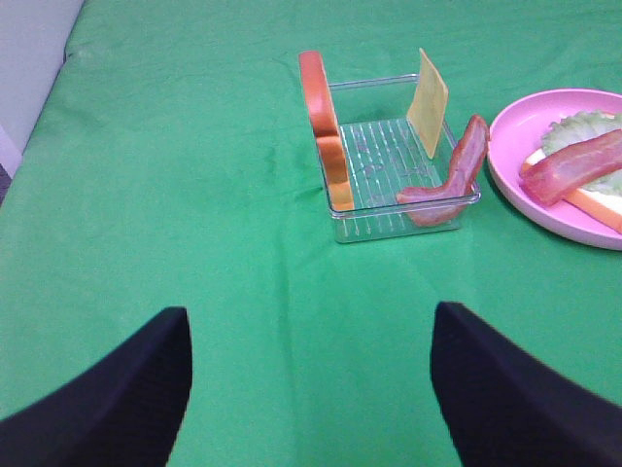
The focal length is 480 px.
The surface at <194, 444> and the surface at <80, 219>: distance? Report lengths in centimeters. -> 25.7
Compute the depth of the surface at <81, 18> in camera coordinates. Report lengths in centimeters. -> 75.5
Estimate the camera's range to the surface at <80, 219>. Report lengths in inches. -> 18.9
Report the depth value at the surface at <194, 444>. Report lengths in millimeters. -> 338
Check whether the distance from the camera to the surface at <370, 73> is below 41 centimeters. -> No.
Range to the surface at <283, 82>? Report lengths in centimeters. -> 62.1
